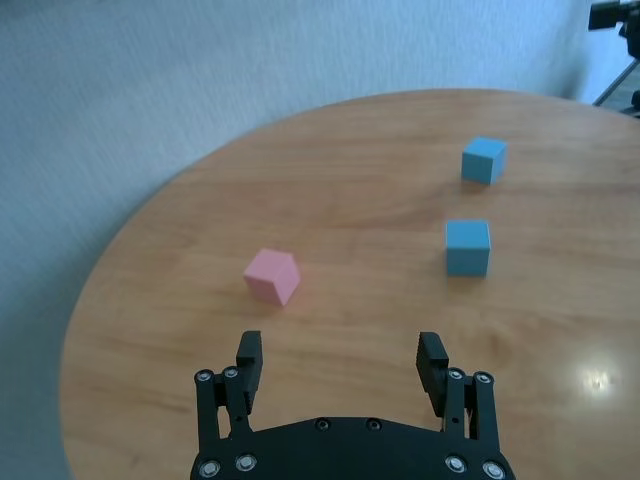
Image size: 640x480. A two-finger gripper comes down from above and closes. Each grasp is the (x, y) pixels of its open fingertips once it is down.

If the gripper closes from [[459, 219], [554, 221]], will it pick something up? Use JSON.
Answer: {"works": false, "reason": "misses"}

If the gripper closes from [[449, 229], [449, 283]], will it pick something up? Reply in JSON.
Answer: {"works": true}

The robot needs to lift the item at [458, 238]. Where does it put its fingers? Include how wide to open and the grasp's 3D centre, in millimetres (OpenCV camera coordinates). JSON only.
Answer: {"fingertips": [[431, 254], [502, 256]], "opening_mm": 52, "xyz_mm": [117, 9, 305]}

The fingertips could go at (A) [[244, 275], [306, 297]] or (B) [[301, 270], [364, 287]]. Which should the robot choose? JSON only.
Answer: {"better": "A", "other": "finger_hits_object"}

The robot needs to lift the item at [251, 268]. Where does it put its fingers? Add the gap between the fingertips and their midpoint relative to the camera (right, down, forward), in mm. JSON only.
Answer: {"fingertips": [[241, 289], [293, 305]], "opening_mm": 52, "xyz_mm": [-39, 42, 315]}

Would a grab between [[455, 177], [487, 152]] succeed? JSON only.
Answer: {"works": true}

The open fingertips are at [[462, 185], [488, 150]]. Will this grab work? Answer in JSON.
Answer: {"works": true}

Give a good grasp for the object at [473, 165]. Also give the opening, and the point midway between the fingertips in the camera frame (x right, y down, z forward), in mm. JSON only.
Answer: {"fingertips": [[458, 162], [510, 174]], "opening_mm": 52, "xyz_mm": [165, -74, 383]}

